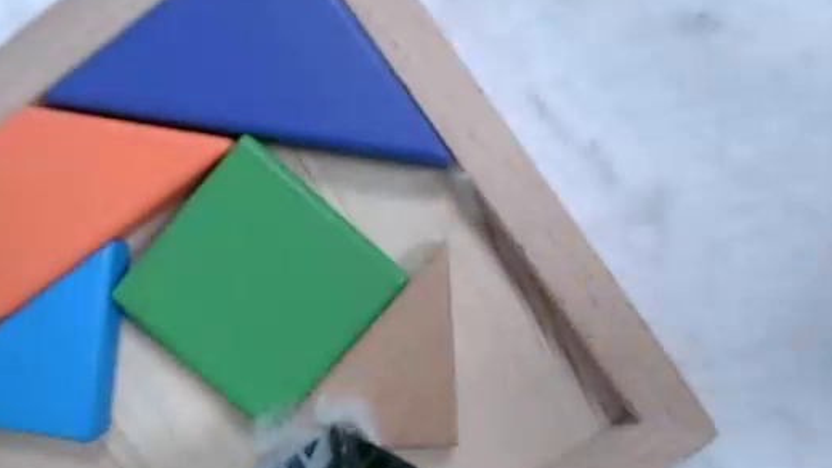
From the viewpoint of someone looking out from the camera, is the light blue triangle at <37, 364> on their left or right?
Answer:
Left.
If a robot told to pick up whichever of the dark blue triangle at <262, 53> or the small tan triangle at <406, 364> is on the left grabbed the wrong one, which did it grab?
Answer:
The small tan triangle.
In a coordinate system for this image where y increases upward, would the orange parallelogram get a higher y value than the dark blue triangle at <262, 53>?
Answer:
No.
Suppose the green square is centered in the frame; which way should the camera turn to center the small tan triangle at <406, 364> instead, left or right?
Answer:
Right.
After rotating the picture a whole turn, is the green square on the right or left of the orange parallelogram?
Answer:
Right.
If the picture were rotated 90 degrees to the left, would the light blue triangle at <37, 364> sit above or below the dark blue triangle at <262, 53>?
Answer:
Below.
